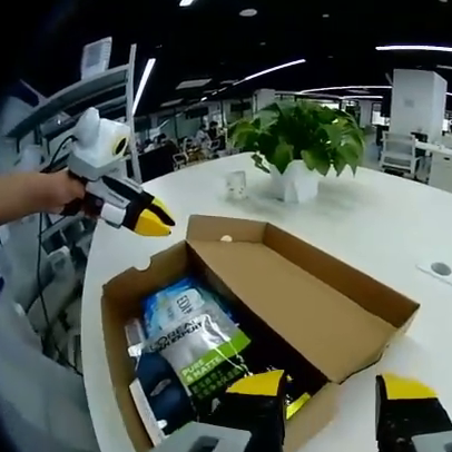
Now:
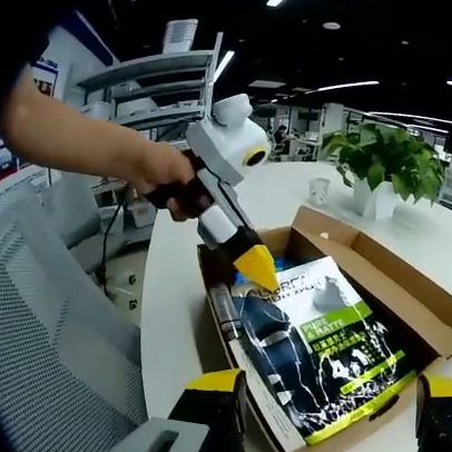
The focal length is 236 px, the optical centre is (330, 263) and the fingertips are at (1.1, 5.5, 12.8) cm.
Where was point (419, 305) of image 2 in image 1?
[338, 296]
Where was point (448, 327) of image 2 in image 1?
[374, 316]
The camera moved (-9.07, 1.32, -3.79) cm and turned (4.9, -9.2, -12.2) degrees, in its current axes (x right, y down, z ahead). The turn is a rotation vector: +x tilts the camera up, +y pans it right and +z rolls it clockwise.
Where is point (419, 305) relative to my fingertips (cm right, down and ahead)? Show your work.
Match in image 1: (338, 296)
Lens distortion: too large to triangulate
Estimated depth: about 33.6 cm
Right of the camera: about 13.5 cm
Down from the camera: about 6.3 cm
From the fingertips = (right, down, depth) - fingertips = (13.5, 6.3, 33.6) - (1.1, 5.5, 12.8) = (12.4, 0.8, 20.8) cm
Is that point where the fingertips would close? no
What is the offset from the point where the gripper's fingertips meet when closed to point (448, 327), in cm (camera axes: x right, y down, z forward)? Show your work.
Match in image 1: (374, 316)
Lens distortion: too large to triangulate
Estimated depth: about 30.3 cm
Right of the camera: about 17.1 cm
Down from the camera: about 9.3 cm
From the fingertips = (right, down, depth) - fingertips = (17.1, 9.3, 30.3) - (1.1, 5.5, 12.8) = (16.0, 3.8, 17.5) cm
Is that point where the fingertips would close? no
